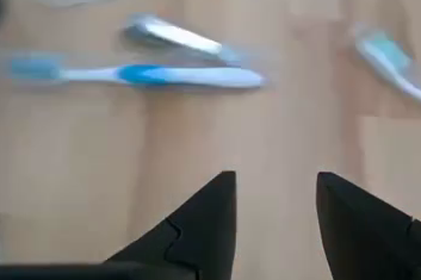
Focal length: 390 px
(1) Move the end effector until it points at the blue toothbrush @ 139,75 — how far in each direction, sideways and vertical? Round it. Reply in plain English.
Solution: Before approaching the blue toothbrush @ 139,75, the arm must first move 3 inches to the left and 0 inches up.
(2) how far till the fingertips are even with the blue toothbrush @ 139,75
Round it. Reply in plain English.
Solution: Measured along the approach axis, the fingertips are short of the blue toothbrush @ 139,75 by 5 inches.
